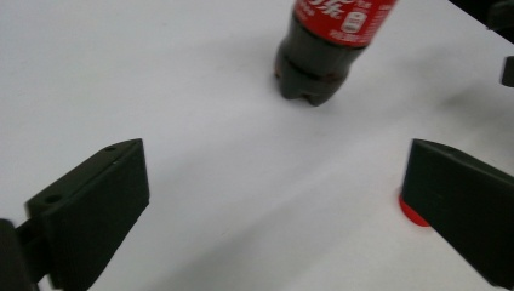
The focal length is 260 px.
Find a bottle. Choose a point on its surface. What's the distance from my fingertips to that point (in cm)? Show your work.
Where the fingertips would meet: pixel (279, 163), depth ~ 11.4 cm
Bottle: pixel (335, 26), depth ~ 16.9 cm
Ahead = object depth - fingertip depth = 16.9 - 11.4 = 5.5 cm
Right of the fingertips ~ 4.1 cm
Down from the fingertips ~ -8.5 cm
Straight-line distance = sqrt(ahead**2 + right**2 + down**2) = sqrt(5.5**2 + 4.1**2 + (-8.5)**2) = 10.9 cm
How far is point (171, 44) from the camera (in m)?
0.232
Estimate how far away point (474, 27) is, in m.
0.409
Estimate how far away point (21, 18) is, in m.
0.208
